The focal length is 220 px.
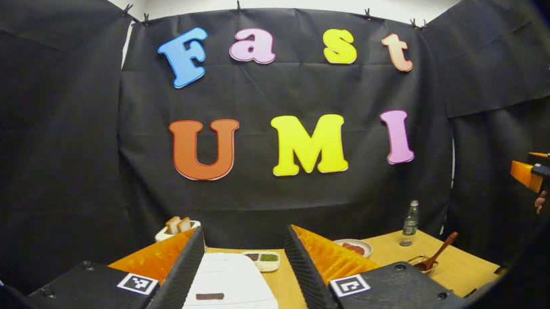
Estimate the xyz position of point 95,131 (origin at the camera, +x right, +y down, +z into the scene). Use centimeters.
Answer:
(-74.1, -8.7, 65.7)

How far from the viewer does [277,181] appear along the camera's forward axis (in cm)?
93.6

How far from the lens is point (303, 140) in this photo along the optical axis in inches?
37.42

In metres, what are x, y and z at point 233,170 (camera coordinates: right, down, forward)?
(-0.176, 0.080, 0.915)

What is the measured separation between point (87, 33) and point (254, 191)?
1115 millimetres

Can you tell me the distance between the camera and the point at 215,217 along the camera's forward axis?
90.0cm

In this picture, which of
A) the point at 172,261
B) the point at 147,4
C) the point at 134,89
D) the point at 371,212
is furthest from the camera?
the point at 147,4

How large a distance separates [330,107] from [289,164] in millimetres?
359

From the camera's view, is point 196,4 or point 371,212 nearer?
point 371,212

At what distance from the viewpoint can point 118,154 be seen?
796mm

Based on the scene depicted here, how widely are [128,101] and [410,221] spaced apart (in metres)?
1.375

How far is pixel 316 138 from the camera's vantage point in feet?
3.121

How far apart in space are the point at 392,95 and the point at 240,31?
0.872 m

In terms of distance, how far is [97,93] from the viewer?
648 mm

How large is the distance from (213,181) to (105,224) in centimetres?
55.6

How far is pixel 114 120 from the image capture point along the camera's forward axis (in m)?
0.765

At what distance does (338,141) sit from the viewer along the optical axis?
96.4cm

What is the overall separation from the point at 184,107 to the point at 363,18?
1187 millimetres

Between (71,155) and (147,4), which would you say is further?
(147,4)

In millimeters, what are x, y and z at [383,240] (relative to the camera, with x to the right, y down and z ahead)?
(493, 449, 808)

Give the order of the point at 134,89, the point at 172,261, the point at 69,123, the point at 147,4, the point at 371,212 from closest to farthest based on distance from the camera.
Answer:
the point at 172,261, the point at 69,123, the point at 134,89, the point at 371,212, the point at 147,4

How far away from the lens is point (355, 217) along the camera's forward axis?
0.950 m
